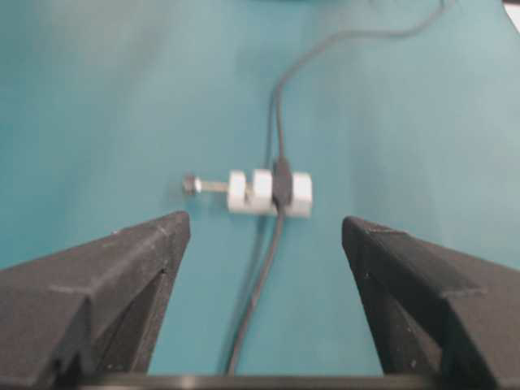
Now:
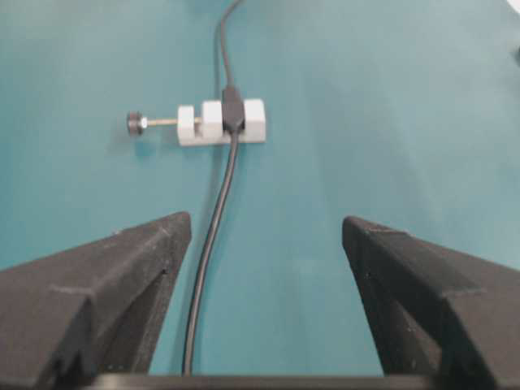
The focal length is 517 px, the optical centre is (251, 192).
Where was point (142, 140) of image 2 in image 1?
[194, 201]
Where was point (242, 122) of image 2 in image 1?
[289, 195]
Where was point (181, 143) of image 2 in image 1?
[230, 208]
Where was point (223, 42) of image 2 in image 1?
[277, 109]
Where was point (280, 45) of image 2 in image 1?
[330, 118]
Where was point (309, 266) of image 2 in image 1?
[339, 350]
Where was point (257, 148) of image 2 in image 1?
[300, 223]
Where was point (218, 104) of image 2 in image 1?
[268, 174]
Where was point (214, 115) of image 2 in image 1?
[264, 185]
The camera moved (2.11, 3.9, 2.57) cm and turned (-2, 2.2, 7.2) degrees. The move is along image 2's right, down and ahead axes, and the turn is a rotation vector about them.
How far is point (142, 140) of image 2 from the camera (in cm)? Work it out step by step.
Match in image 1: (194, 201)
Lens distortion: small
With the camera's turn undone = (194, 201) rotated by (2, -2.2, -7.2) degrees = (174, 191)
Shift in y = 191 - 140 = 51 px
Pixels from centre = 191 - 192 = -1 px
Depth = (focal length × move down - pixels from centre × move ahead) / shift = (517 × 3.9 - (-1) × 2.57) / 51 = (2016.3 - (-2.57)) / 51 = 2018.87 / 51 = 39.6 cm
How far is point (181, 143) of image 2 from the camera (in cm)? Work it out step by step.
Match in image 1: (230, 208)
Lens distortion: small
With the camera's turn undone = (230, 208) rotated by (2, -2.2, -7.2) degrees = (211, 194)
Shift in y = 194 - 143 = 51 px
Pixels from centre = 194 - 192 = 2 px
Depth = (focal length × move down - pixels from centre × move ahead) / shift = (517 × 3.9 - 2 × 2.57) / 51 = (2016.3 - 5.14) / 51 = 2011.16 / 51 = 39.4 cm
